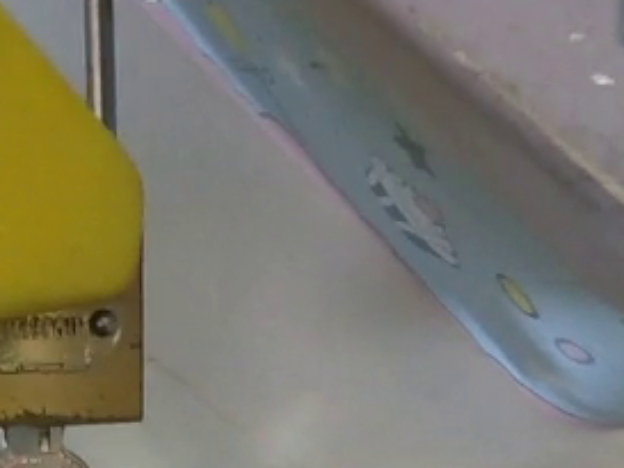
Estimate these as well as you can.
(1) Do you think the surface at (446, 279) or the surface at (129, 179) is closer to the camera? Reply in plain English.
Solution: The surface at (129, 179) is closer.
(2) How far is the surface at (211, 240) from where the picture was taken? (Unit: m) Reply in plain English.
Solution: 0.148 m from the camera.
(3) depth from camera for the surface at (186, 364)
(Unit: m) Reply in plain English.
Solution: 0.141 m.
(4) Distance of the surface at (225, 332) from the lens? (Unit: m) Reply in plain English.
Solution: Its depth is about 0.142 m.
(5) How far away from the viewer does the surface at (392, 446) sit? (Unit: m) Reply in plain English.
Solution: Maybe 0.132 m.
